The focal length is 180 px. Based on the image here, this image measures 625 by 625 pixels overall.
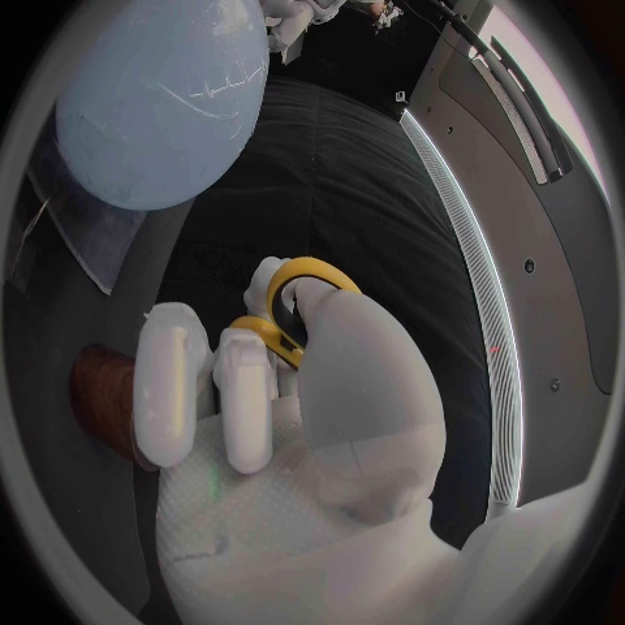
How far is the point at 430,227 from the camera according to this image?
3.444 ft

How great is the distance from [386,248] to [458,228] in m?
0.962

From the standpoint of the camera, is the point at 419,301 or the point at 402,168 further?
the point at 402,168

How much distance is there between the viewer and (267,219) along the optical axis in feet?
2.262

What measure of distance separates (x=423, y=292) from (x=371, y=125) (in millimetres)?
1638

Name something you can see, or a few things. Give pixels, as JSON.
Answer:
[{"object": "balloon", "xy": [163, 91]}]

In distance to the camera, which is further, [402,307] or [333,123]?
[333,123]

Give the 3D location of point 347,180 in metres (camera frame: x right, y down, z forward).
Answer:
(0.235, -0.630, 0.922)

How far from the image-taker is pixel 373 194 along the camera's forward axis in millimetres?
952

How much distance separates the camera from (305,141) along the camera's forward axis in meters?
0.959

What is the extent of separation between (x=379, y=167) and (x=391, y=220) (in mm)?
486

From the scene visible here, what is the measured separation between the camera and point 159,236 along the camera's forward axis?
0.733 feet

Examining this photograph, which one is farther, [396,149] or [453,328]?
[396,149]

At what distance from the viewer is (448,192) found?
116.9 cm

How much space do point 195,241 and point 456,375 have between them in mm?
1357

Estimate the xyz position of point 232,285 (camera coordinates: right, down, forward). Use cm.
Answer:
(-26.2, -7.4, 57.8)

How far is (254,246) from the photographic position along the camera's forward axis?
2.098 feet

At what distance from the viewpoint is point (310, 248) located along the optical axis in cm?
70.6
